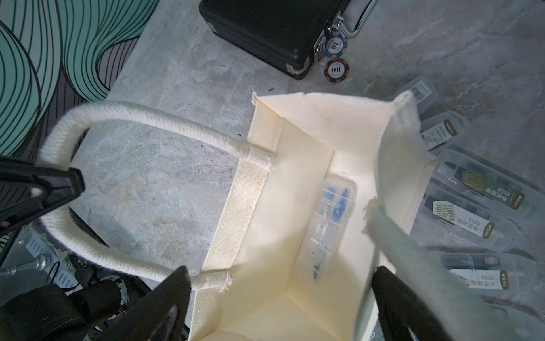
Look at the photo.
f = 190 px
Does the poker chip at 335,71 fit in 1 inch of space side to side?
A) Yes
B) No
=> B
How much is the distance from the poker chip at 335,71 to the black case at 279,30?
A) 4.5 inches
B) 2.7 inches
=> A
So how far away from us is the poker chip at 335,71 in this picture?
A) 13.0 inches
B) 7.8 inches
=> A
